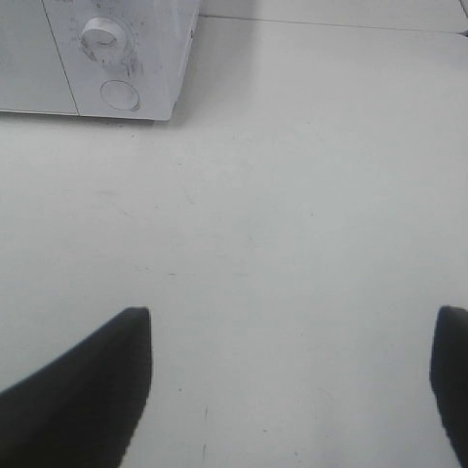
Query: From the fingertips, how far forward (along the gripper axis) is the round button at x=120, y=95?
(a) 221.8 cm (b) 39.5 cm (c) 124.8 cm (d) 70.2 cm
Result: (b) 39.5 cm
Query: in the cam frame, jaws up or down toward the round button at x=120, y=95
(a) up (b) down
Result: (a) up
Query: Side offset from my fingertips to the round button at x=120, y=95?
(a) right 16.3 cm (b) left 16.3 cm
Result: (b) left 16.3 cm
